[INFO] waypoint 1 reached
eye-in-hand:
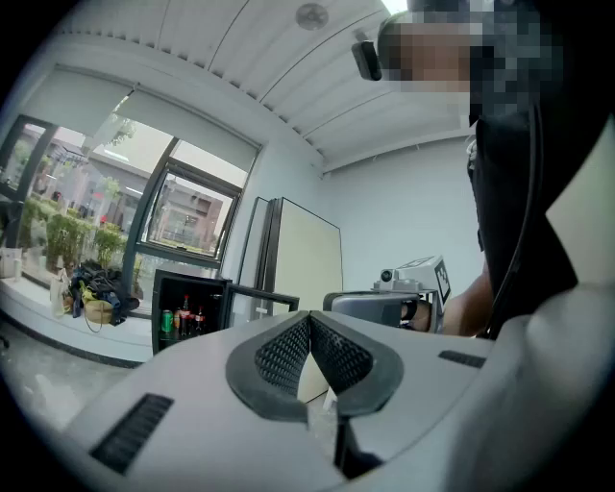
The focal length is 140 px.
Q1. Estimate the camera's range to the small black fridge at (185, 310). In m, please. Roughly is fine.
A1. 0.6 meters

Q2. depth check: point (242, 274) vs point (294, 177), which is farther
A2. Point (294, 177)

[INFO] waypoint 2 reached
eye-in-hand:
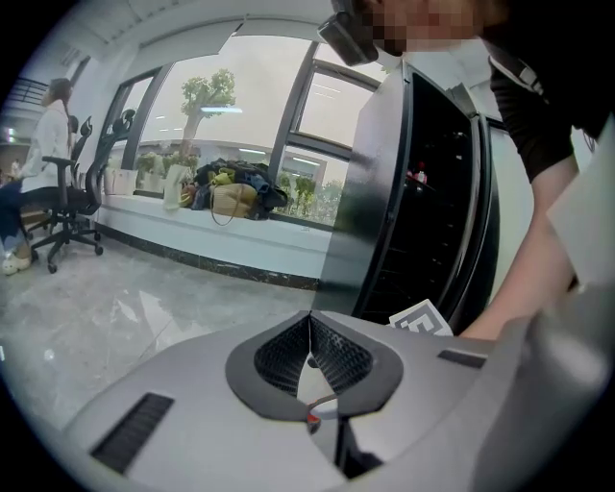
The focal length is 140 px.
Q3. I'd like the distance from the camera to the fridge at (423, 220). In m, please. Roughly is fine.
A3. 0.5 meters

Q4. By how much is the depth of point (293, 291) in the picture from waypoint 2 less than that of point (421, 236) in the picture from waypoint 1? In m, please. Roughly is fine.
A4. 0.2 meters

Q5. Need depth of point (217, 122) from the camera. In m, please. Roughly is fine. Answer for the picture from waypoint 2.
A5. 0.9 meters

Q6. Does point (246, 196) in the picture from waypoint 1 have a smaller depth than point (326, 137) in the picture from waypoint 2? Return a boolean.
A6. False

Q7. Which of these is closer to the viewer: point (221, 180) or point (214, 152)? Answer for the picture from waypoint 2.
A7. Point (221, 180)

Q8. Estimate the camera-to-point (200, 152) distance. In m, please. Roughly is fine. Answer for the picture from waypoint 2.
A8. 1.0 meters

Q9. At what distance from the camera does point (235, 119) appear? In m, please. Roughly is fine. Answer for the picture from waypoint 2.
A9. 0.9 meters

